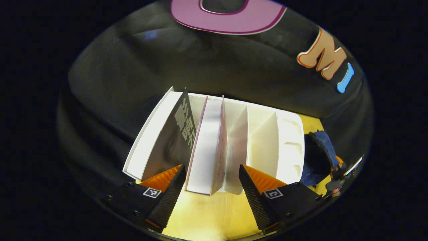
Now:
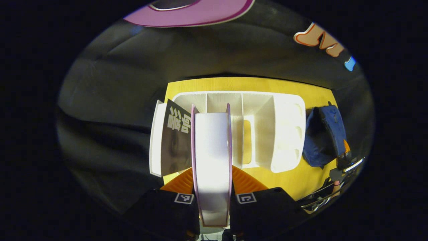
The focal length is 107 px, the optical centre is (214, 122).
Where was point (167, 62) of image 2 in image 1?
[176, 67]
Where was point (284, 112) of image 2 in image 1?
[286, 128]
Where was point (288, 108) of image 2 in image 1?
[289, 125]
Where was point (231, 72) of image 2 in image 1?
[231, 94]
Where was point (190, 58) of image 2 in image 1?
[198, 69]
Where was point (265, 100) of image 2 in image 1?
[267, 116]
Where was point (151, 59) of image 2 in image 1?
[163, 58]
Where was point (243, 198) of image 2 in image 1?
on the gripper
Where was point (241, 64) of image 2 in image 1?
[243, 86]
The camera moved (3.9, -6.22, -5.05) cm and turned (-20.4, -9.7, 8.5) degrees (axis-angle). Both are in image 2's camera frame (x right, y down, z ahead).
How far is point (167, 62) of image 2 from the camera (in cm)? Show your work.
Match in image 1: (176, 67)
Lens distortion: too large to triangulate
Estimated depth ≈ 29.5 cm
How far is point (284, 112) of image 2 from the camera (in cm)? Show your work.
Match in image 1: (286, 128)
Lens distortion: too large to triangulate
Estimated depth ≈ 25.0 cm
